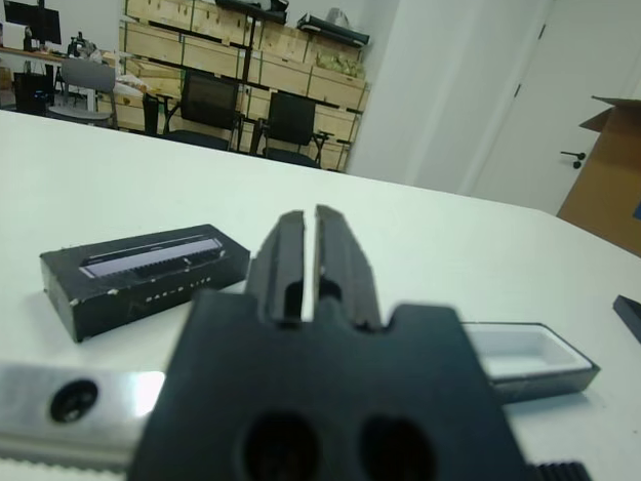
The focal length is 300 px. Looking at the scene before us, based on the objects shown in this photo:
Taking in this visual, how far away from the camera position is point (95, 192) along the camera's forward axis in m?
0.318

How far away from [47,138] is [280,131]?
211.0cm

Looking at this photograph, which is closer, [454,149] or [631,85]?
[631,85]

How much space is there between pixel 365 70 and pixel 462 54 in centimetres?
79.2

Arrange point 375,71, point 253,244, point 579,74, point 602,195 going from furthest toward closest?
point 375,71 → point 579,74 → point 602,195 → point 253,244

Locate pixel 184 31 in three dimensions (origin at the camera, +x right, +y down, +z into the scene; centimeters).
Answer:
(-112.4, -172.7, 244.4)

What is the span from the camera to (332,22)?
2.729 meters

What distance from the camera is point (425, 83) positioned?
2601 millimetres

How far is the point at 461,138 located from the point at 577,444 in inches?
119.47

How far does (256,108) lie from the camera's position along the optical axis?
8.634 ft

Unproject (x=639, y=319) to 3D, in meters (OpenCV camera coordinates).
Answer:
(0.346, 0.086, 0.327)

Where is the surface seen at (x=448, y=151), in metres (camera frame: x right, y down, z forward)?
(1.179, -0.823, 2.842)

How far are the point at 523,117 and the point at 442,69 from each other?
753 mm

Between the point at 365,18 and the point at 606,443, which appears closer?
the point at 606,443

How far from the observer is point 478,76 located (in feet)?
8.485

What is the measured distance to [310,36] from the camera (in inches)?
105.05

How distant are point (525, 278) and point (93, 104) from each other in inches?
113.27

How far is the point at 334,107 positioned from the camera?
2.789 meters

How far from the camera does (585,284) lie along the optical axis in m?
0.426

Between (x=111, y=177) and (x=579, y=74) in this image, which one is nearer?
(x=111, y=177)

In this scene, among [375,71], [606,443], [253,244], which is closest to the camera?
[606,443]

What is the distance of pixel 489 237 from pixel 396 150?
2.489 meters

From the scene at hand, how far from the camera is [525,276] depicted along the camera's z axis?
0.401m
